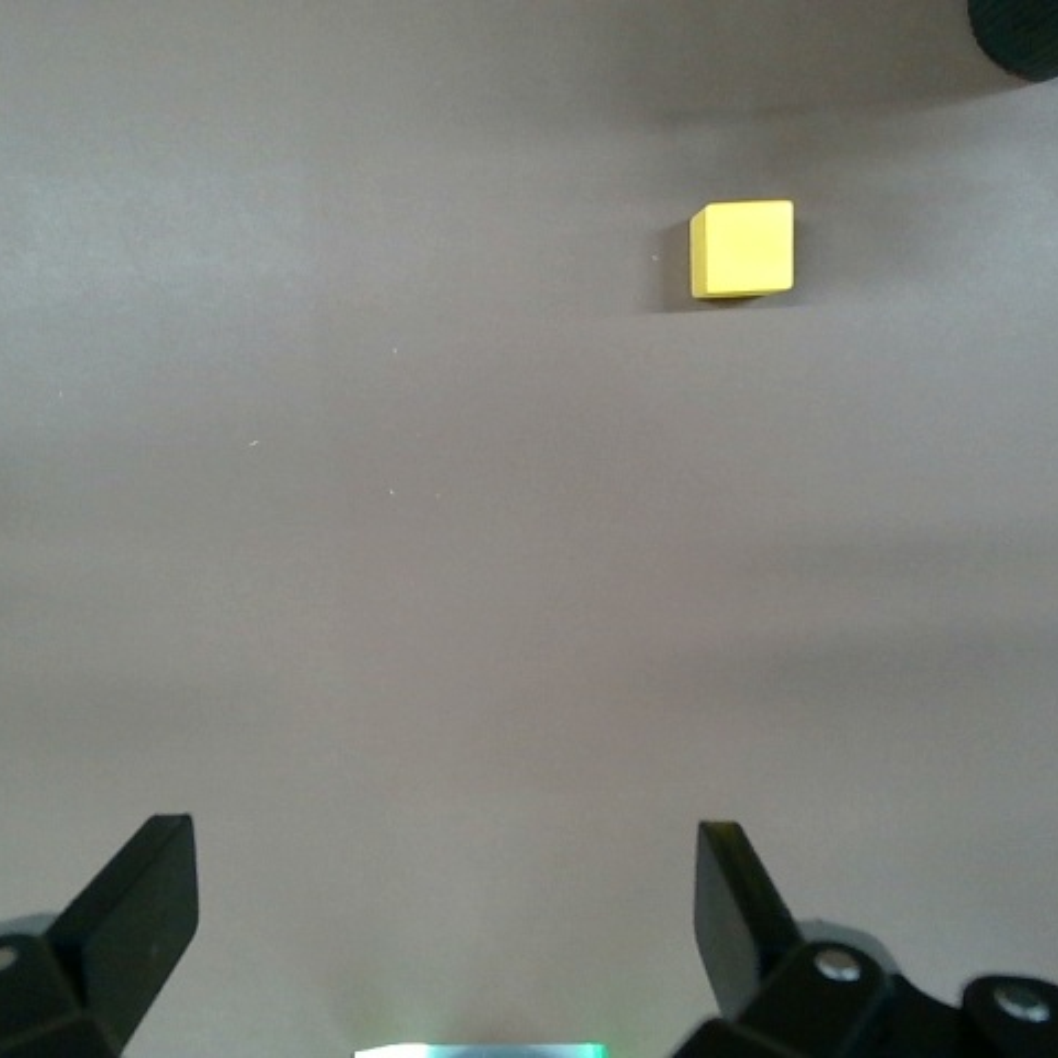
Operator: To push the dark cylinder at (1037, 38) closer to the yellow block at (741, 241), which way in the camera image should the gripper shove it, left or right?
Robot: left
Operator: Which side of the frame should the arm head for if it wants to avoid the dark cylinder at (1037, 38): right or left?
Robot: left
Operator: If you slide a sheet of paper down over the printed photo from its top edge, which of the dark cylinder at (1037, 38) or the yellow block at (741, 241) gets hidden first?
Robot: the dark cylinder
